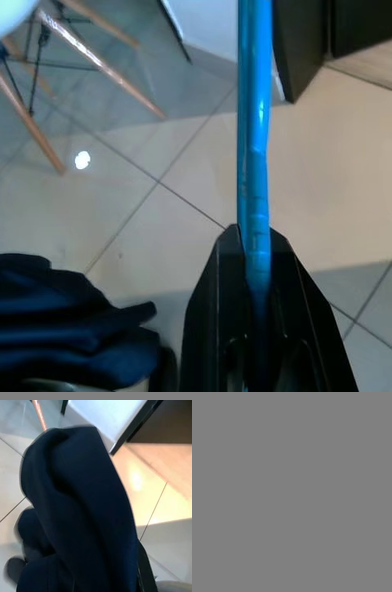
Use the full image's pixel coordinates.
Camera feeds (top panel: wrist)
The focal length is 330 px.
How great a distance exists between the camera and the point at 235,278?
7.3 centimetres

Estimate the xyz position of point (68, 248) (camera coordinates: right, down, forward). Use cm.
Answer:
(-38.0, 15.7, 102.2)

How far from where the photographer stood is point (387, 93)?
843mm

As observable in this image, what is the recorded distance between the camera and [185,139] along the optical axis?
1023 millimetres

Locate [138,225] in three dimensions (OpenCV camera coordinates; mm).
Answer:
(-163, 83, 966)

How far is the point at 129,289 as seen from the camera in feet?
2.95

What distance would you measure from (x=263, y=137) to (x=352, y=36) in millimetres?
975

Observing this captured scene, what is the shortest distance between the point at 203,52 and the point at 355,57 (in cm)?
45.7

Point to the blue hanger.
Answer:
[254, 122]

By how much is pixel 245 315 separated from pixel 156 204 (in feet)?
3.00

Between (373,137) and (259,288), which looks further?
(373,137)

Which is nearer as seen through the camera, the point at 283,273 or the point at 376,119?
the point at 283,273

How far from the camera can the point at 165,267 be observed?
88.7 cm

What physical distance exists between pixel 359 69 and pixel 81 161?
912mm

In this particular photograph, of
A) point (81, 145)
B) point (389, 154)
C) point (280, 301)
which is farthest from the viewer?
point (81, 145)

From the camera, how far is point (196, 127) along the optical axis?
1.02 metres

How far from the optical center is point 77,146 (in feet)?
3.82

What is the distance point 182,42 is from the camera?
3.474ft
